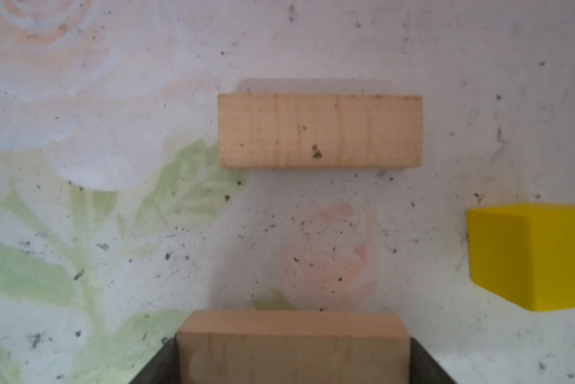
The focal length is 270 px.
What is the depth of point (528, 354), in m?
0.12
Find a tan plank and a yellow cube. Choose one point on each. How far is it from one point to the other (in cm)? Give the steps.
Tan plank: pixel (274, 131), depth ≈ 9.6 cm
Yellow cube: pixel (541, 259), depth ≈ 8.8 cm
Difference in the image plane ≈ 9.7 cm
Depth difference = 9.6 - 8.8 = 0.8 cm
Total distance = √(difference in the image plane² + depth difference²) = √(9.7² + 0.8²) = 9.7 cm
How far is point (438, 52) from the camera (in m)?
0.11
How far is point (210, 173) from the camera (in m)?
0.11
